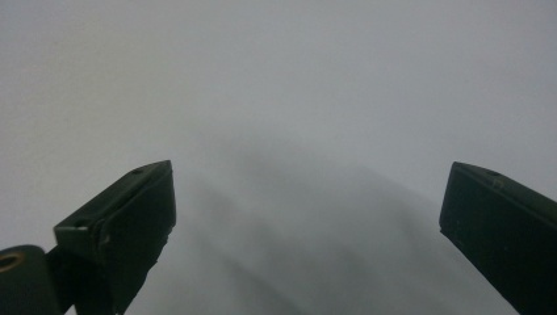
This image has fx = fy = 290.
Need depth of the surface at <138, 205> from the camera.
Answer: 0.07 meters.
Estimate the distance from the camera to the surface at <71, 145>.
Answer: 0.16 meters.
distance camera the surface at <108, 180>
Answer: 0.14 meters.
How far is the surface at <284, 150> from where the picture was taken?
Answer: 0.16 meters.
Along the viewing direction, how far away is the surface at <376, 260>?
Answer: 0.12 meters.
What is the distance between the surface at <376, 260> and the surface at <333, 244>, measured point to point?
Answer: 0.02 meters.
